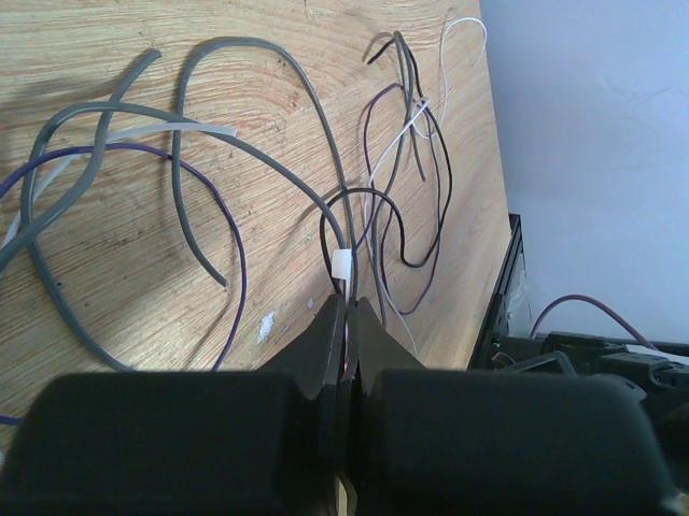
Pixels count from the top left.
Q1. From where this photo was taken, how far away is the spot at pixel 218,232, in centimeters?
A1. Approx. 17.4 centimeters

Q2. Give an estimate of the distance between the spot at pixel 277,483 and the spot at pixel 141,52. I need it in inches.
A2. Approx. 6.2 inches

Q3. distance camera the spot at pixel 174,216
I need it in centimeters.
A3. Approx. 15.7 centimeters

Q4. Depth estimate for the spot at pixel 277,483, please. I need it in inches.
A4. Approx. 1.4 inches

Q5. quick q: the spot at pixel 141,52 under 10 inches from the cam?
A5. Yes

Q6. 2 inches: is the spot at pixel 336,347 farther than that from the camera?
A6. Yes

